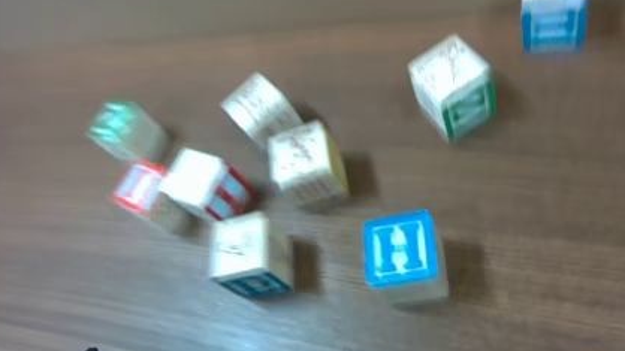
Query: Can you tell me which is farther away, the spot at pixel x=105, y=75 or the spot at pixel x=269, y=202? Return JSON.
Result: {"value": "spot at pixel x=105, y=75"}
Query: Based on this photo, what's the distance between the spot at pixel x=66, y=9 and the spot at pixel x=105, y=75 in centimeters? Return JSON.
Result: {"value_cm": 6.2}
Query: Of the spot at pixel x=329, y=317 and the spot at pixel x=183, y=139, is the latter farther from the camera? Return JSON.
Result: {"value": true}
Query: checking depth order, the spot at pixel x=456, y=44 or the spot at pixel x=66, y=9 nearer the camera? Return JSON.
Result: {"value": "spot at pixel x=456, y=44"}
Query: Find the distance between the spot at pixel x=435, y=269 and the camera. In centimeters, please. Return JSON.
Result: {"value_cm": 19.0}
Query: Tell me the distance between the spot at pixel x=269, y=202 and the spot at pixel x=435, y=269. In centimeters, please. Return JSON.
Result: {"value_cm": 11.9}
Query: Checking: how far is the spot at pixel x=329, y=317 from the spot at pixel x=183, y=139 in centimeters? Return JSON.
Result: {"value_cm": 17.2}
